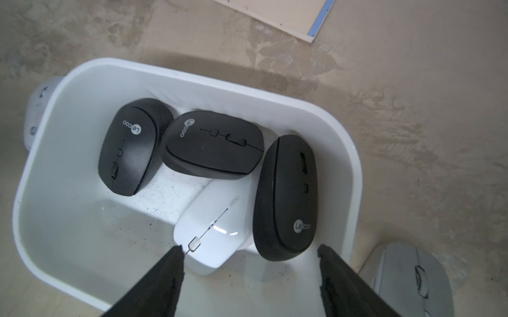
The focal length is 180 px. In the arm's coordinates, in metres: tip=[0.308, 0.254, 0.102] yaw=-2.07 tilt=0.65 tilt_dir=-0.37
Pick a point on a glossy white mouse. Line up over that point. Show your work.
Glossy white mouse: pixel (217, 233)
Going straight down, the gripper lands at: (257, 237)
Offset right in the image ≈ -0.038 m
Offset up in the image ≈ -0.001 m
Image right, in the arm's axes = (cos(yaw), sin(yaw)) = (cos(-2.07), sin(-2.07)) = (-0.479, -0.878)
Image up, in the arm's axes = (-sin(yaw), cos(yaw)) = (0.878, -0.479)
Move = offset right × image right + offset up × image up = -0.038 × (-0.479, -0.878) + (-0.001) × (0.878, -0.479) = (0.017, 0.034) m
Goal = tip + move = (0.308, 0.254) + (0.017, 0.034) = (0.325, 0.288) m
Distance to move = √(0.017² + 0.034²) = 0.038 m
Lined up before the move (within 0.02 m)? 0.038 ≥ 0.02, so no
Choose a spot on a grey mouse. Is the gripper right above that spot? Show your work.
Grey mouse: pixel (412, 280)
Going straight down, the gripper lands at: (257, 237)
Offset right in the image ≈ 0.120 m
Offset up in the image ≈ -0.029 m
Image right, in the arm's axes = (cos(yaw), sin(yaw)) = (cos(-2.07), sin(-2.07)) = (-0.479, -0.878)
Image up, in the arm's axes = (-sin(yaw), cos(yaw)) = (0.878, -0.479)
Move = offset right × image right + offset up × image up = 0.120 × (-0.479, -0.878) + (-0.029) × (0.878, -0.479) = (-0.083, -0.091) m
Goal = tip + move = (0.308, 0.254) + (-0.083, -0.091) = (0.225, 0.163) m
Distance to move = √((-0.083)² + (-0.091)²) = 0.123 m
Lined up (within 0.02 m)? 0.123 ≥ 0.02, so no
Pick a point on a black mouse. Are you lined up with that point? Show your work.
Black mouse: pixel (214, 145)
Going straight down, the gripper lands at: (257, 237)
Offset right in the image ≈ -0.036 m
Offset up in the image ≈ 0.069 m
Image right, in the arm's axes = (cos(yaw), sin(yaw)) = (cos(-2.07), sin(-2.07)) = (-0.479, -0.878)
Image up, in the arm's axes = (-sin(yaw), cos(yaw)) = (0.878, -0.479)
Move = offset right × image right + offset up × image up = -0.036 × (-0.479, -0.878) + 0.069 × (0.878, -0.479) = (0.078, -0.001) m
Goal = tip + move = (0.308, 0.254) + (0.078, -0.001) = (0.386, 0.253) m
Distance to move = √(0.078² + (-0.001)²) = 0.078 m
Lined up (within 0.02 m)? 0.078 ≥ 0.02, so no
